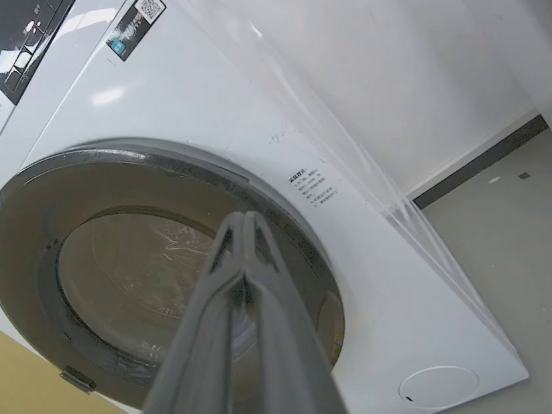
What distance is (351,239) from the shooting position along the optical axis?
387 mm

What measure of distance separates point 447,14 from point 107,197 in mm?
754

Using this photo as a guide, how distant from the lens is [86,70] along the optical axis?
308mm

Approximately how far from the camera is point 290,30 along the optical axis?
0.72 metres

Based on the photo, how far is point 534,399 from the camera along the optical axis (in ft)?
1.63

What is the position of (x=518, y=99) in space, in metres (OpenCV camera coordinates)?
(0.546, -0.244, 0.792)

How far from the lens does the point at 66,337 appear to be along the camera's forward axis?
487 millimetres

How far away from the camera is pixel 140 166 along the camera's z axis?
1.053 ft

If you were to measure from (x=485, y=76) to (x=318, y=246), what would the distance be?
2.186ft

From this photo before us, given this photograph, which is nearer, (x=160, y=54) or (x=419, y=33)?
(x=160, y=54)

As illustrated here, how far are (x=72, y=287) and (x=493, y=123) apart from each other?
949 millimetres

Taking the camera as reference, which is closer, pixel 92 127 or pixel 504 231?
pixel 92 127

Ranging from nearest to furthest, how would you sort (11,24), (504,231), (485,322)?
(11,24)
(485,322)
(504,231)

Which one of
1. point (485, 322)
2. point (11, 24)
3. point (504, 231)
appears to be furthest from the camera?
point (504, 231)

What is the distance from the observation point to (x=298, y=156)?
338 millimetres

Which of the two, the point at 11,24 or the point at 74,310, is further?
the point at 74,310

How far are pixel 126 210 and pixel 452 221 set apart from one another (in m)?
0.75

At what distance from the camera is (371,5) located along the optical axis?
70.0 centimetres

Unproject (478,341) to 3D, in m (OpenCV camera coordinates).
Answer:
(0.273, 0.183, 0.472)

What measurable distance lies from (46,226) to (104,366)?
10.75 inches

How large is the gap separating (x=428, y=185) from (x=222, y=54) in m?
0.75

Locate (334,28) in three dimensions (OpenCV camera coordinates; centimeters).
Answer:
(12.4, -38.7, 72.3)

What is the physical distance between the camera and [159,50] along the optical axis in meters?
0.29
